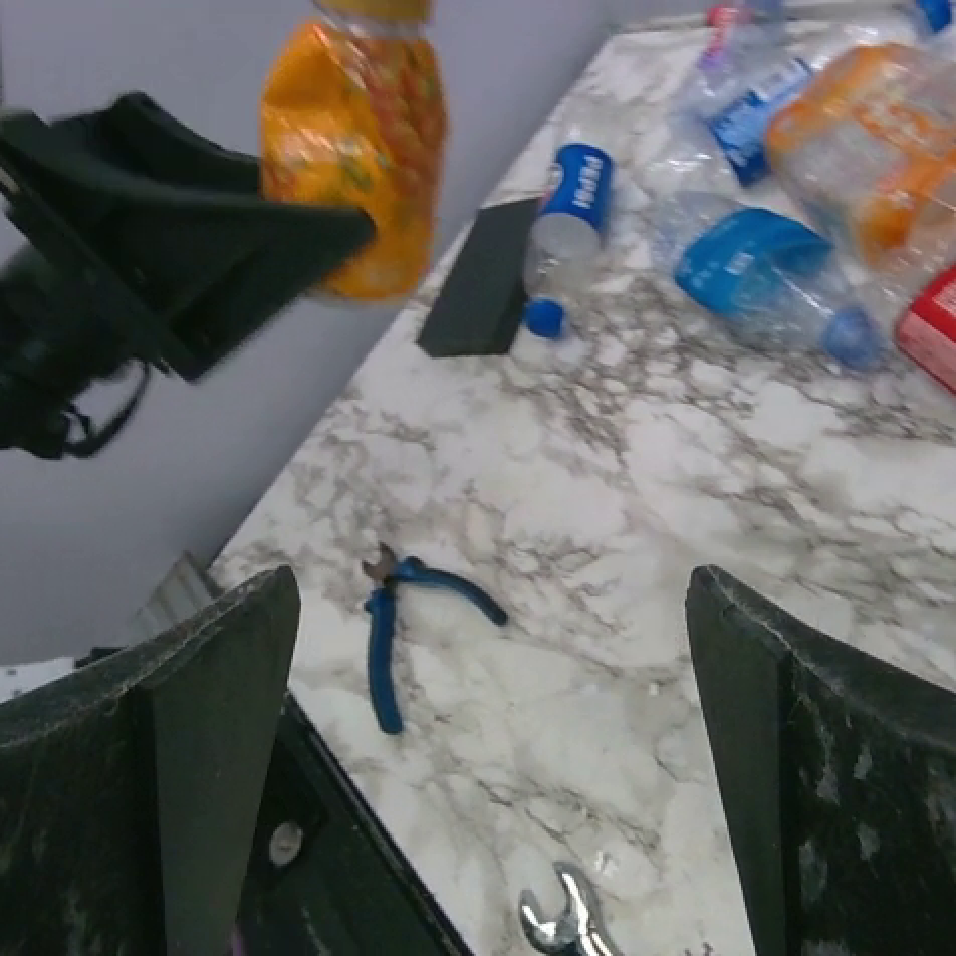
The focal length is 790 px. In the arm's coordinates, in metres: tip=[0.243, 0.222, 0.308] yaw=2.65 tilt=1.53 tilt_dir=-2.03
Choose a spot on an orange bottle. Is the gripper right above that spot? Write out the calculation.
Orange bottle: at (350, 107)
Where the gripper would land: (875, 857)
Offset right in the image ≈ -0.039 m
Offset up in the image ≈ 0.175 m
Image right, in the arm's axes = (cos(yaw), sin(yaw)) = (cos(2.65), sin(2.65)) = (-0.882, 0.472)
Image up, in the arm's axes = (-sin(yaw), cos(yaw)) = (-0.472, -0.882)
Move = offset right × image right + offset up × image up = -0.039 × (-0.882, 0.472) + 0.175 × (-0.472, -0.882) = (-0.048, -0.173) m
Target = tip + move = (0.243, 0.222) + (-0.048, -0.173) = (0.195, 0.049) m
Distance to move = √((-0.048)² + (-0.173)²) = 0.180 m
Lined up (within 0.02 m)? 0.180 ≥ 0.02, so no
